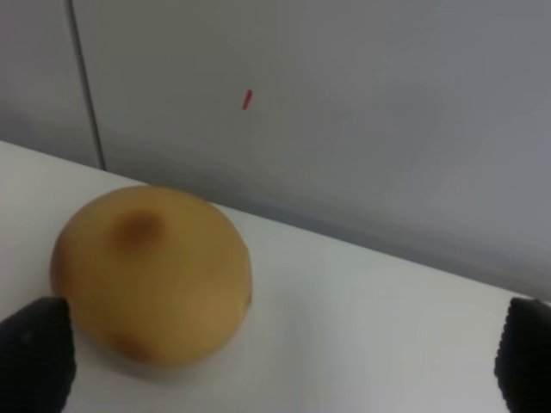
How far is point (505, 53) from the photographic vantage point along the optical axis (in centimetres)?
19.3

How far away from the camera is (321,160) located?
26.2 centimetres

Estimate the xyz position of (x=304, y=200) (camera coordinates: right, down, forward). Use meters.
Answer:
(0.015, -0.004, 0.288)

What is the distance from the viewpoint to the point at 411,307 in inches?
9.58

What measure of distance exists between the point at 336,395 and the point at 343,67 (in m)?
0.134

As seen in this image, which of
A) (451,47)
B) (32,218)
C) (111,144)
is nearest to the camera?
(451,47)

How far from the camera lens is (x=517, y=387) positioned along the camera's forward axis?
112 mm

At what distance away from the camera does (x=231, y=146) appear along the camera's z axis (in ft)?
0.885

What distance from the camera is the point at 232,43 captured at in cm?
22.1

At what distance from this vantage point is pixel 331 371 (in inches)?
8.62

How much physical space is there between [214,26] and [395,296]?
0.144 metres

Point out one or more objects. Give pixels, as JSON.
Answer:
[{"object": "potato", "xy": [150, 271]}]

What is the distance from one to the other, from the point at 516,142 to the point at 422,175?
0.045 metres

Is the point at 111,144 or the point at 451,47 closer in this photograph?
the point at 451,47

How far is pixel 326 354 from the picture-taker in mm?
223

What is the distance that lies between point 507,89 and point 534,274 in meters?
0.131

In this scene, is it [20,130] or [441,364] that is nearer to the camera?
[441,364]

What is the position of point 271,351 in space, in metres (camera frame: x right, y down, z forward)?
(-0.002, 0.060, 0.220)
